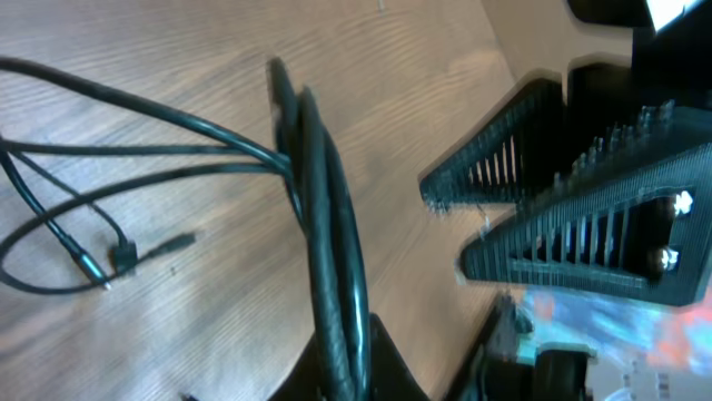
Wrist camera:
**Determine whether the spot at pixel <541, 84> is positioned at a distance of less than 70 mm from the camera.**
Nope.

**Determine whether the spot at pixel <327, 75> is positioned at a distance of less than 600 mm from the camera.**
Yep.

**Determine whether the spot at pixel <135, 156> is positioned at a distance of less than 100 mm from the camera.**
Nope.

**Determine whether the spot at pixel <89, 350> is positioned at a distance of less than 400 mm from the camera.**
Yep.

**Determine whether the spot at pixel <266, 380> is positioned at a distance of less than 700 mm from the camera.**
Yep.

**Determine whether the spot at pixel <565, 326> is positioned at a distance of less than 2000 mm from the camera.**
Yep.

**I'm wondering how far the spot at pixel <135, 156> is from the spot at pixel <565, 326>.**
Around 1242 mm.

